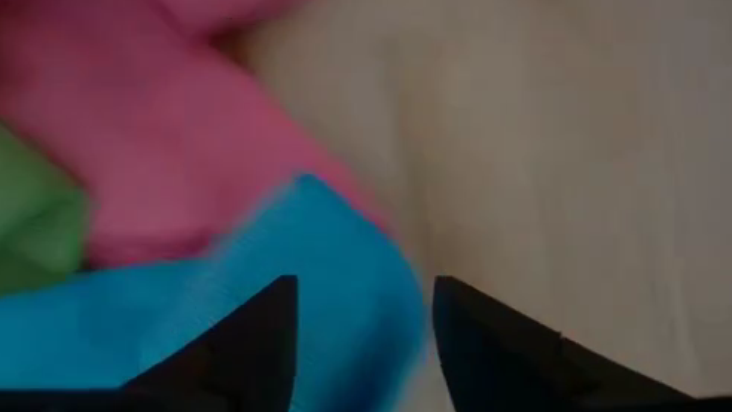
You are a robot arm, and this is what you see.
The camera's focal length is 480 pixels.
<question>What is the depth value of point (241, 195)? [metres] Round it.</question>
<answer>It's roughly 0.16 metres from the lens.</answer>
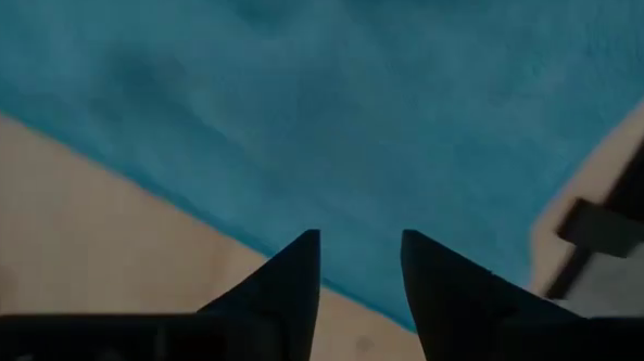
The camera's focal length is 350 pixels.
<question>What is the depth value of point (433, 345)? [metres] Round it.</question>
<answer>It's roughly 0.08 metres from the lens.</answer>
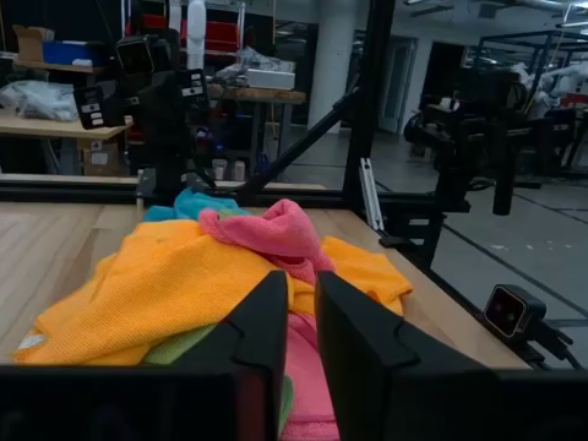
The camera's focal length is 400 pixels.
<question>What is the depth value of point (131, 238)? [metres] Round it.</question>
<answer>It's roughly 0.37 metres from the lens.</answer>
